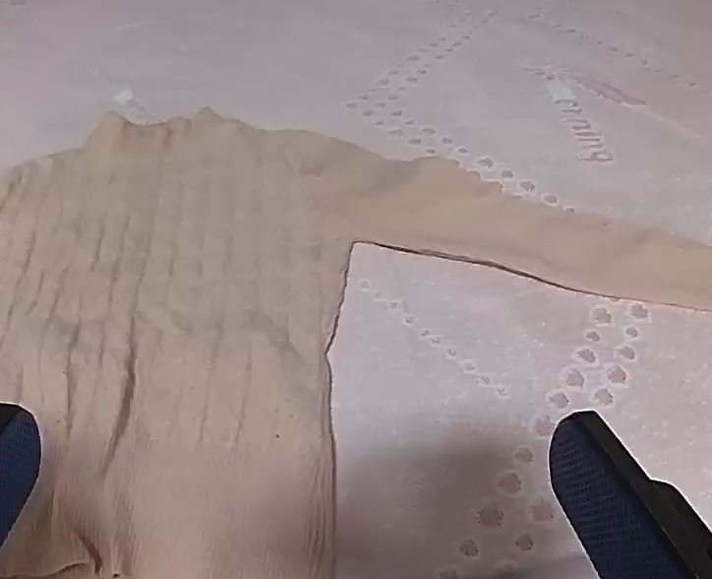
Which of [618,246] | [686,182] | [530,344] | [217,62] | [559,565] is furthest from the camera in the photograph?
[217,62]

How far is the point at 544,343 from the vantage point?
44.0cm

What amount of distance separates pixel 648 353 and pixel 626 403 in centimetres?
5.1

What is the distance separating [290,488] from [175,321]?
0.538 ft

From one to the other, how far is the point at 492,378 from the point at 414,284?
0.106 metres

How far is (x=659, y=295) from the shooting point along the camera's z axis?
462mm

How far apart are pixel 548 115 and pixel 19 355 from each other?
0.588m

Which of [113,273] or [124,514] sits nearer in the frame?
[124,514]

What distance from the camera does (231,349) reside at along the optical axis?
0.431 m

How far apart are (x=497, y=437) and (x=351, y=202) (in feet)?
0.829

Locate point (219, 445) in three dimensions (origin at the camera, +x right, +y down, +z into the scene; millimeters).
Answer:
(-86, 102, 378)

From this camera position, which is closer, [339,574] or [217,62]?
[339,574]

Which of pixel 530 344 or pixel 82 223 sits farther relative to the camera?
pixel 82 223

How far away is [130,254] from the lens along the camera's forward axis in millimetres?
503

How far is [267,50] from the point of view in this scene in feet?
2.550

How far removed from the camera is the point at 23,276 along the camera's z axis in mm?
488

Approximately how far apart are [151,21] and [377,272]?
2.186 ft

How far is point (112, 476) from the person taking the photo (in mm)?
361

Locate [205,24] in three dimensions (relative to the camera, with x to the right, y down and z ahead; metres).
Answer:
(-0.228, -0.408, 0.855)

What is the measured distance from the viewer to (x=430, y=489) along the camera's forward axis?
1.195ft

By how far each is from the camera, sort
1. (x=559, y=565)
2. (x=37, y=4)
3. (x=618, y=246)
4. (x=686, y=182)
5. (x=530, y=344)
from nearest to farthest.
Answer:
(x=559, y=565) < (x=530, y=344) < (x=618, y=246) < (x=686, y=182) < (x=37, y=4)

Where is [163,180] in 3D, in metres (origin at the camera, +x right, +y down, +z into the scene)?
(-0.188, -0.106, 0.571)

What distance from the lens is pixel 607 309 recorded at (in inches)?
18.05
